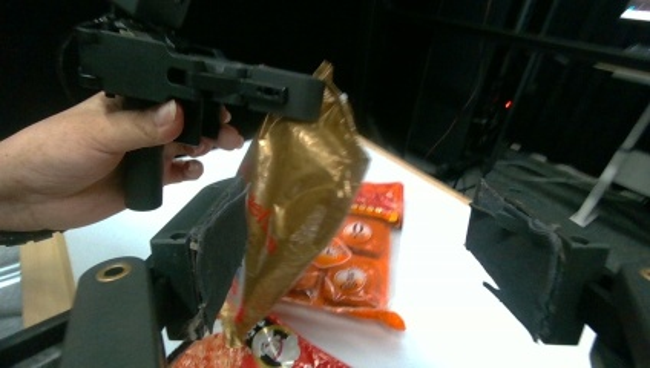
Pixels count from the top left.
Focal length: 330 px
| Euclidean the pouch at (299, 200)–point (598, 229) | 187 centimeters |
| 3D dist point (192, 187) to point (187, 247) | 47 centimeters |
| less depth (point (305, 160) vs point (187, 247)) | Point (187, 247) |
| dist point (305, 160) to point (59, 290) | 35 centimeters |
